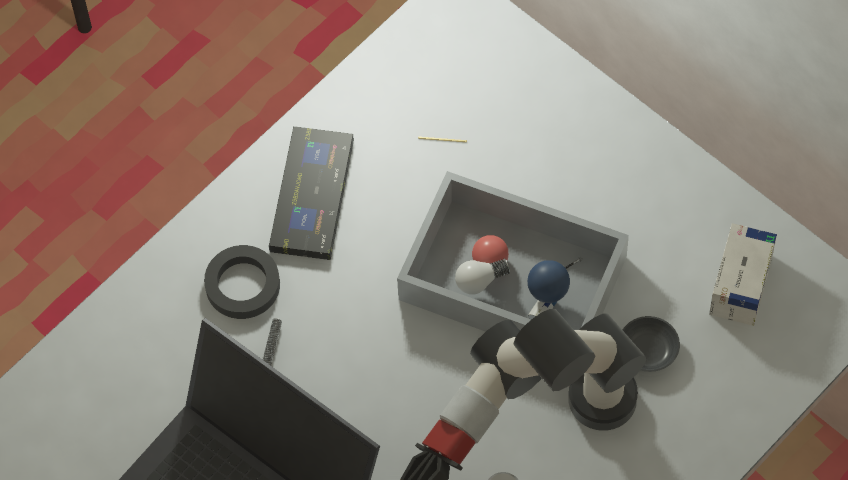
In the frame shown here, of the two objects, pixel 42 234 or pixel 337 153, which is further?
pixel 42 234

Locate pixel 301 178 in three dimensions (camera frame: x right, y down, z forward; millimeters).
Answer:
(-192, -97, 4269)

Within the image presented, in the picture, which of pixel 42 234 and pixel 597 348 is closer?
pixel 597 348

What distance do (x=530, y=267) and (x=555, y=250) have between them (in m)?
0.049

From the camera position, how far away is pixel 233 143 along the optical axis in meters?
5.288

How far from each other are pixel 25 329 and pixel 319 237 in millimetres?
1085

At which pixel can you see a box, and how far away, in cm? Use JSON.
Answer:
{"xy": [742, 274], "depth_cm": 411.8}

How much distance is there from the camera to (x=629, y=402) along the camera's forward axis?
4068 mm

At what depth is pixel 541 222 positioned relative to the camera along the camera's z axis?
165.57 inches

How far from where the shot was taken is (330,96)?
4361 mm

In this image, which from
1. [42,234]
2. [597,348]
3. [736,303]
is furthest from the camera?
[42,234]

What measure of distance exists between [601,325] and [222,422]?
0.593m

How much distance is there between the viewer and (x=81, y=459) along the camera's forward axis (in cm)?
408.4

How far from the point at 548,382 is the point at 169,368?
0.675 meters

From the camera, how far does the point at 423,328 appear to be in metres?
4.170

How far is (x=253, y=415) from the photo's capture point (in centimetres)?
400.9

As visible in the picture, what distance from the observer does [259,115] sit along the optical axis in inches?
209.28

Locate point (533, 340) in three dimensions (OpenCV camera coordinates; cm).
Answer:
(15.2, 14.0, 377.5)
